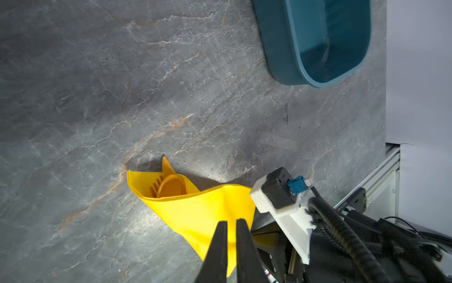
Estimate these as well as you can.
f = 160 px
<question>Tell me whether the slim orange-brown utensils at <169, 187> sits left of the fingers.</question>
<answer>yes</answer>
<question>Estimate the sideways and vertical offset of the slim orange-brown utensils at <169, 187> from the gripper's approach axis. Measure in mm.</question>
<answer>left by 70 mm / down by 46 mm</answer>
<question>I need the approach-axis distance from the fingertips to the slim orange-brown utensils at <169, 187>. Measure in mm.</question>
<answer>approx. 86 mm</answer>
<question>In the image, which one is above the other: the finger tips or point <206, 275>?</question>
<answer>the finger tips</answer>
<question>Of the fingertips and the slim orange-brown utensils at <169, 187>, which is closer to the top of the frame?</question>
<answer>the slim orange-brown utensils at <169, 187></answer>
